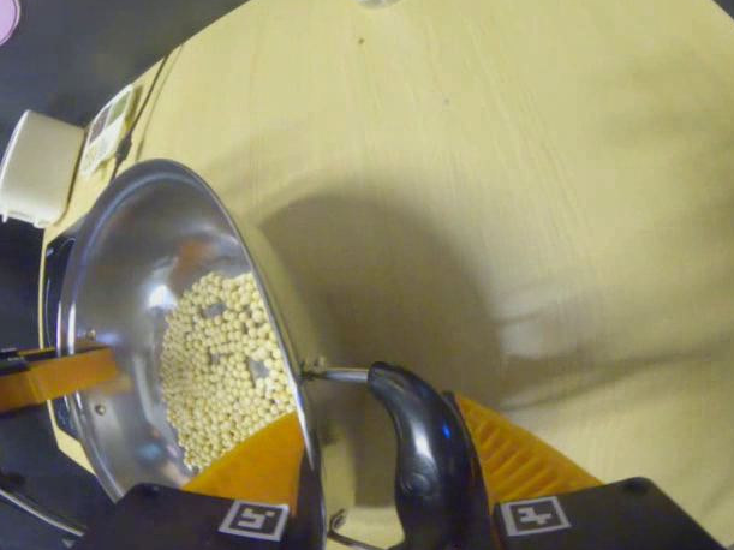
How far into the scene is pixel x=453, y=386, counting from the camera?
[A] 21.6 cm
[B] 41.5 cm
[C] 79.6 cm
[A]
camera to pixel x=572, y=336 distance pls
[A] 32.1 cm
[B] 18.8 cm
[B]
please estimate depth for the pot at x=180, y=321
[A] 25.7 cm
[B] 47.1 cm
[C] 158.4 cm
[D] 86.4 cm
[A]
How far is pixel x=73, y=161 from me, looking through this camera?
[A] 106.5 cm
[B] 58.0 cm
[B]
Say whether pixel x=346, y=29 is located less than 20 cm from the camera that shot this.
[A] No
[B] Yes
[A]
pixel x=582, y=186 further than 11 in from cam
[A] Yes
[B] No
[B]
